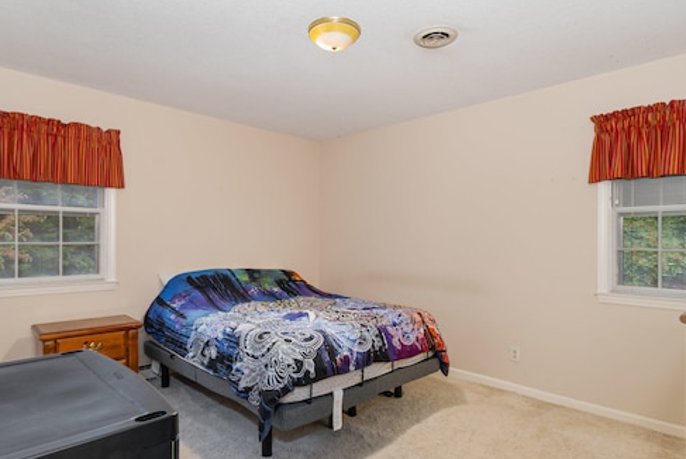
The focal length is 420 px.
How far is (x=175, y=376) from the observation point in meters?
3.70

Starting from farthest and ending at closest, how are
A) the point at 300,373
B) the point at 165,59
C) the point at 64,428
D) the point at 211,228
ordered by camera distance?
the point at 211,228 → the point at 165,59 → the point at 300,373 → the point at 64,428

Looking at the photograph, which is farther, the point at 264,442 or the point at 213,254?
the point at 213,254

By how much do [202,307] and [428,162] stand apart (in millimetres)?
2432

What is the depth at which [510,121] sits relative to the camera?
11.7 feet

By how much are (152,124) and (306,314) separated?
2.25m

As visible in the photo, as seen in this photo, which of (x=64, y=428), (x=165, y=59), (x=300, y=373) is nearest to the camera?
(x=64, y=428)

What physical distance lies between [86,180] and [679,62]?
4.26 meters

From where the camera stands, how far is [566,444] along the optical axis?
256 centimetres

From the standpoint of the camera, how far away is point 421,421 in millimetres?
2833

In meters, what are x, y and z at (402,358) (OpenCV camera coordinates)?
(0.39, 0.86, 2.77)

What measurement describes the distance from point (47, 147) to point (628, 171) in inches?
164

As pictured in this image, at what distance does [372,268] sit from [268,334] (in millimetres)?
2268

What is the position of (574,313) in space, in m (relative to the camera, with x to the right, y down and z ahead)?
(1.73, 0.63, 3.18)

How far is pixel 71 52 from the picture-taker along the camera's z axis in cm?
276

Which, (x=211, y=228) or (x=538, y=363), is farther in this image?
(x=211, y=228)

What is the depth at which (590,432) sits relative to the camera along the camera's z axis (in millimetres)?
2718

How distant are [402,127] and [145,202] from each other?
253cm

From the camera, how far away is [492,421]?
2856mm

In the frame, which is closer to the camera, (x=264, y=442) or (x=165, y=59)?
(x=264, y=442)

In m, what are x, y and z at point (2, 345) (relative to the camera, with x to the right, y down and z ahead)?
(-2.45, 0.84, 2.97)

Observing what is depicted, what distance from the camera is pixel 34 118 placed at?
3110mm

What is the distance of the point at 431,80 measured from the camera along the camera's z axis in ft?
10.6
